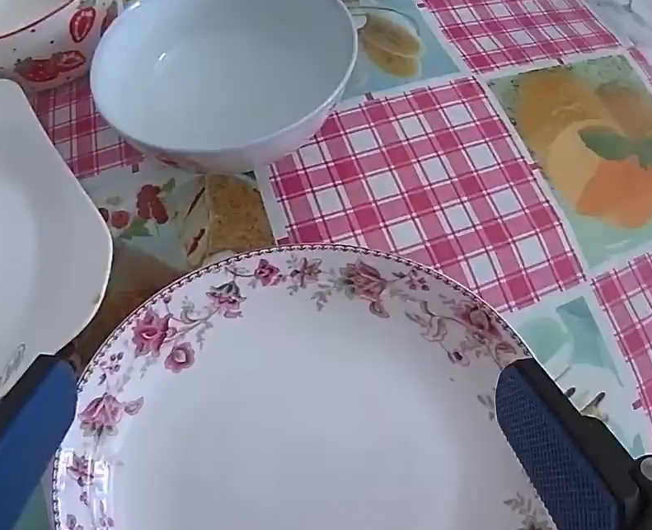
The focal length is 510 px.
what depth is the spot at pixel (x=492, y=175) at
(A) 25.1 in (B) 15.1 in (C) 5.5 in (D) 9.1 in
(D) 9.1 in
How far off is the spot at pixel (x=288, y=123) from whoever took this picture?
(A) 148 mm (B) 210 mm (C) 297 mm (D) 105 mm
(B) 210 mm
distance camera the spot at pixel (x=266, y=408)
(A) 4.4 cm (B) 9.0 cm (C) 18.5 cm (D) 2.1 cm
(C) 18.5 cm
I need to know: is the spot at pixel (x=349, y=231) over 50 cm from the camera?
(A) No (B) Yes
(A) No
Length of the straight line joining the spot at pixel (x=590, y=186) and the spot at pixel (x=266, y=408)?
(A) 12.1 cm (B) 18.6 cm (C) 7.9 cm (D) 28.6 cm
(B) 18.6 cm
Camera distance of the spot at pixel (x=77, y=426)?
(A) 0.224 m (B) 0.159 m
(B) 0.159 m
